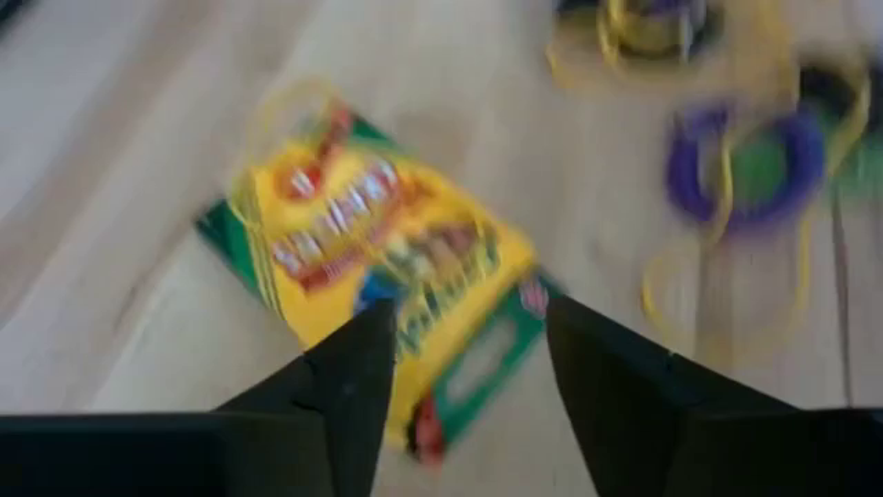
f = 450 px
Where do I need to move, side to side and up and down, to be pointing at the purple coil seen at (700, 126) in cm? right 8.6 centimetres, then up 4.0 centimetres
tcp to the purple coil seen at (700, 126) along the approach axis, how far
In cm, please. 7.5 centimetres
